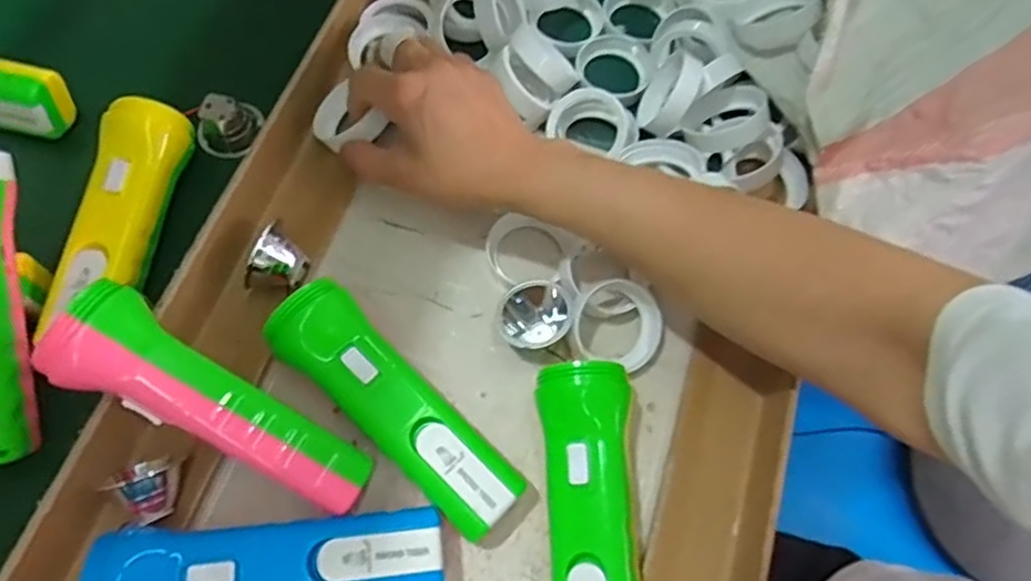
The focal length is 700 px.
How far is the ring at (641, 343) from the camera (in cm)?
40.4
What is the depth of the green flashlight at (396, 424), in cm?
37.2
